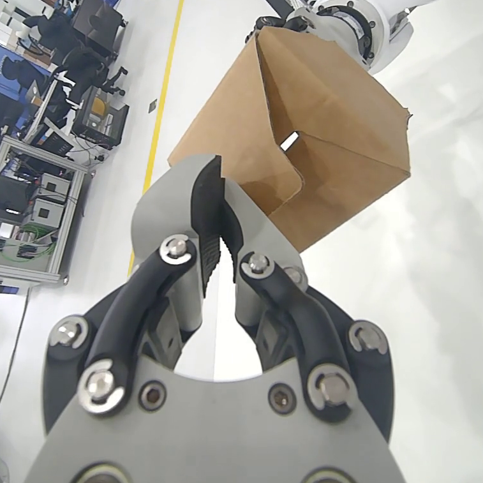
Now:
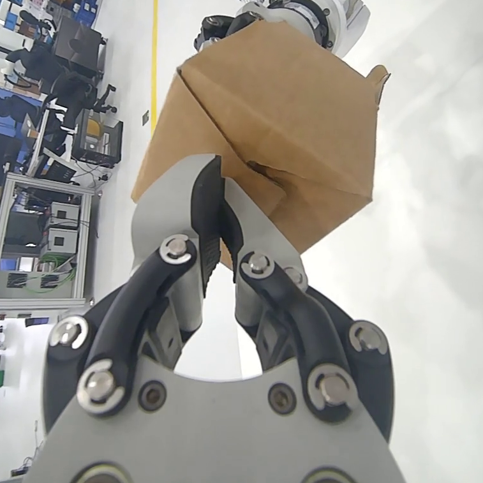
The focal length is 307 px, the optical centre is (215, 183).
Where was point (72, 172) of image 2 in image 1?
[69, 147]
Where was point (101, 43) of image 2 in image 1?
[121, 25]
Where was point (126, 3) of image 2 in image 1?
out of view
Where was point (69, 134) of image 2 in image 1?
[73, 109]
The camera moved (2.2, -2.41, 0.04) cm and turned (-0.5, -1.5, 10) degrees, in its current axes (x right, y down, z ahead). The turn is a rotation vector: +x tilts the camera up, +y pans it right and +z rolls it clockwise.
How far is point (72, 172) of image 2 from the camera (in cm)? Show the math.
In image 1: (69, 147)
Lens distortion: small
Without the rotation = (69, 147) rotated by (0.5, 1.5, -10) degrees = (74, 170)
Shift in x = 74 − 72 = 2 px, too small to triangulate
Depth ≈ 312.7 cm
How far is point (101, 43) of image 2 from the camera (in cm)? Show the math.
In image 1: (121, 25)
Lens distortion: small
Without the rotation = (121, 25) rotated by (0.5, 1.5, -10) degrees = (103, 41)
Shift in x = 103 − 101 = 2 px, too small to triangulate
Depth ≈ 436.7 cm
